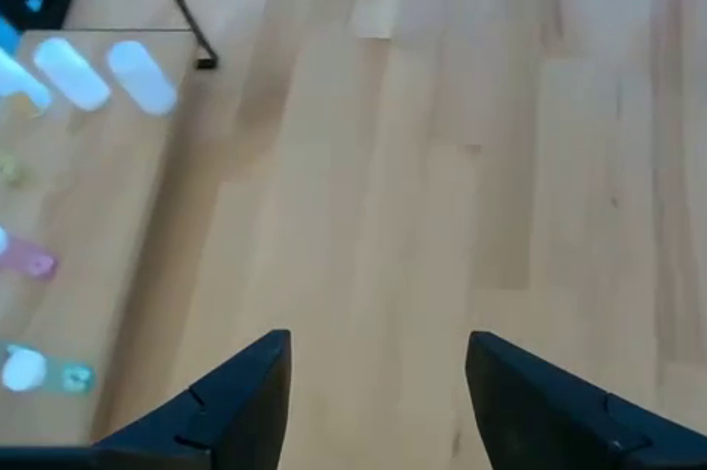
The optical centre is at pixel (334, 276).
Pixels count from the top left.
Input: quick one: x, y, z of the white bottle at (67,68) from the camera in m? axes x right, y up, z forward.
Output: -0.227, 0.176, 0.410
